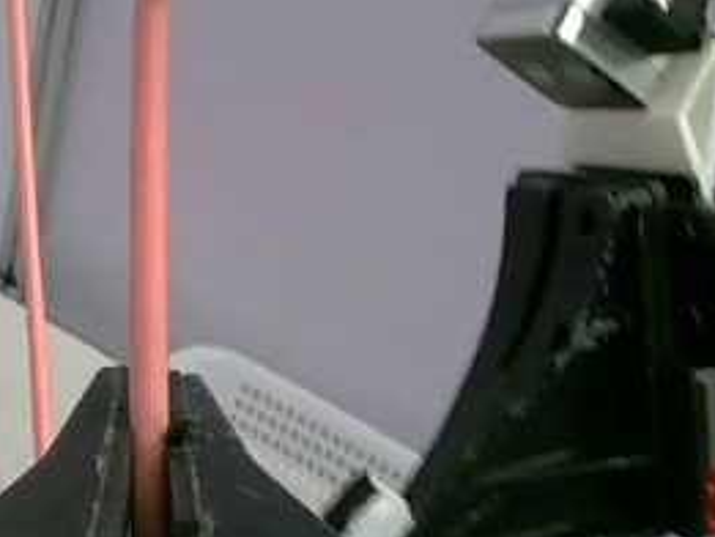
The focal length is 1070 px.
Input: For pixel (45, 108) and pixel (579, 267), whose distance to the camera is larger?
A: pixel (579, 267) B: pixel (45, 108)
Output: B
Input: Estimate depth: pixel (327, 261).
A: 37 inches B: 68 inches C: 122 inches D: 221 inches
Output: A
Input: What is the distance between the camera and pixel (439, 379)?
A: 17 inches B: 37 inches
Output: B
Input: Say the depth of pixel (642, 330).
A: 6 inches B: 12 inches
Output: B
